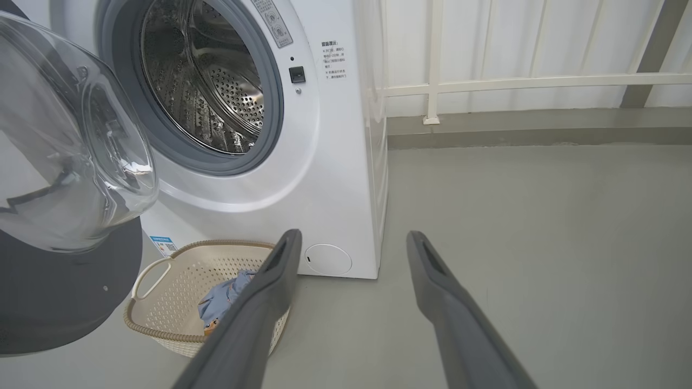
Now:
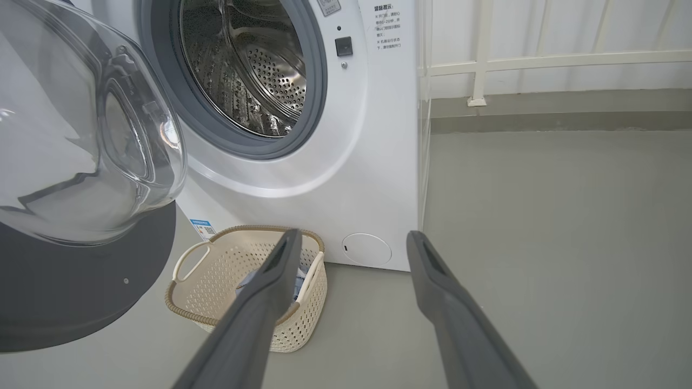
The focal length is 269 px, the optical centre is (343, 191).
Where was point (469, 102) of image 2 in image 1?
[424, 121]
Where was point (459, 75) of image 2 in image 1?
[415, 96]
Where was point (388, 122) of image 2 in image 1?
[340, 141]
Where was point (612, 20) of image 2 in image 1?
[545, 48]
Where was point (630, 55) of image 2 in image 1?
[561, 79]
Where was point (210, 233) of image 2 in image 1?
[171, 250]
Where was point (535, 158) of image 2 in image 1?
[483, 171]
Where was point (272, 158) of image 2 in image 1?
[235, 174]
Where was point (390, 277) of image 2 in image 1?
[354, 285]
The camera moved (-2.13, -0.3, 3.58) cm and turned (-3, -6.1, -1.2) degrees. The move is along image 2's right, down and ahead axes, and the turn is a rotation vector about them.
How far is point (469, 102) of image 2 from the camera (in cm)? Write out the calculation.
In image 1: (424, 121)
Lens distortion: small
With the camera's turn undone = (424, 121) rotated by (3, 6.1, 1.2) degrees = (460, 105)
Disparity in x = 460 - 469 = -9 px, too small to triangulate
Estimated depth ≈ 105.6 cm
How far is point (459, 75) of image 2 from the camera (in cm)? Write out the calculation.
In image 1: (415, 96)
Lens distortion: small
With the camera's turn undone = (415, 96) rotated by (3, 6.1, 1.2) degrees = (451, 78)
Disparity in x = 451 - 459 = -8 px, too small to triangulate
Estimated depth ≈ 105.6 cm
